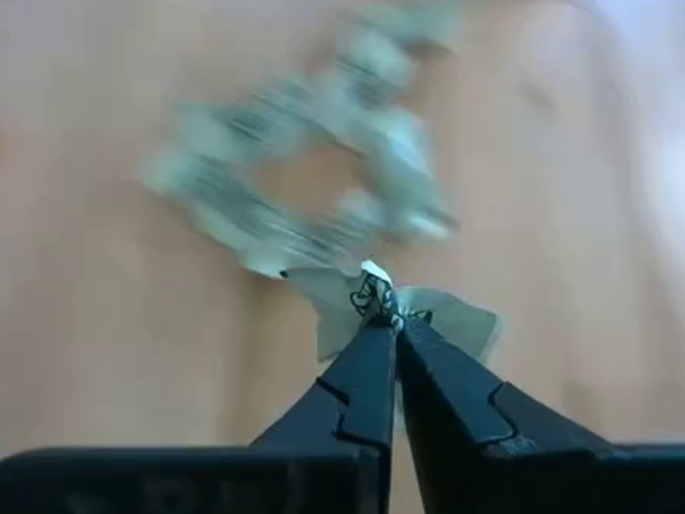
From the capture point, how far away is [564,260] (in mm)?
208

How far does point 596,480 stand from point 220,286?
15.4 centimetres

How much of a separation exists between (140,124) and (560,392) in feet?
0.614

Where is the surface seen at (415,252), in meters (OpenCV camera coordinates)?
(0.028, -0.002, 0.197)

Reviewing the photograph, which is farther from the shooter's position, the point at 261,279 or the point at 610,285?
the point at 610,285

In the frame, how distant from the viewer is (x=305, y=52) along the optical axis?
0.738 feet

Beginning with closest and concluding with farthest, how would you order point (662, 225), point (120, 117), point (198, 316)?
point (198, 316)
point (120, 117)
point (662, 225)

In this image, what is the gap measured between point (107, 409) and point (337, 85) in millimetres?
145

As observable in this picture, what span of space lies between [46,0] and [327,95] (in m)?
0.122

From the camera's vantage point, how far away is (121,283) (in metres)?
0.174

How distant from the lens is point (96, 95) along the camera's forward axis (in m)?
0.199

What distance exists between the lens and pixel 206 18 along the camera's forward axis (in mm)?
222

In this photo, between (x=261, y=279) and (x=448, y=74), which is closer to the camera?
(x=261, y=279)

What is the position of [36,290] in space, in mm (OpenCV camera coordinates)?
(-99, 11, 168)

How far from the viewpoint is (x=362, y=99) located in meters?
0.208

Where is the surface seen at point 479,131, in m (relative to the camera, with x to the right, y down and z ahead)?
(0.061, -0.056, 0.226)

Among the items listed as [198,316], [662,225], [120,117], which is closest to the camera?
[198,316]

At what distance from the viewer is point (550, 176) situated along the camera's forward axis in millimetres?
224

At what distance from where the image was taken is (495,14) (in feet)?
0.841

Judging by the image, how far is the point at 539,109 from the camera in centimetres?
23.7

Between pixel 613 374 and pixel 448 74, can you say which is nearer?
pixel 613 374

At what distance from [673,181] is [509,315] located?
117mm

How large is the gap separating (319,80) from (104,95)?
0.086 metres
